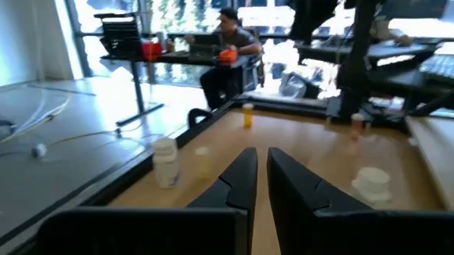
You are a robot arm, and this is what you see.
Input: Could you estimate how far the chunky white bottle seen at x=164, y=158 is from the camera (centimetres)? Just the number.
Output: 45.1
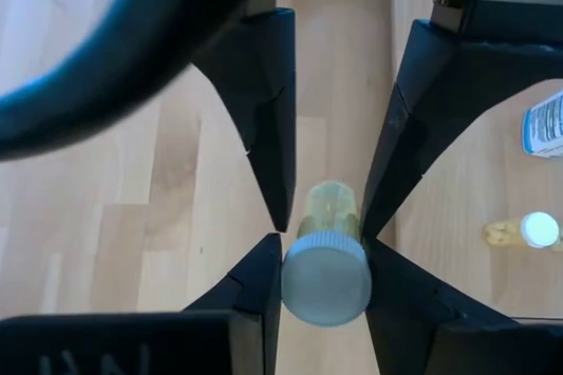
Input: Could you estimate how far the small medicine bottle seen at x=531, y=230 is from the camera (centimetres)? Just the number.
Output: 26.0
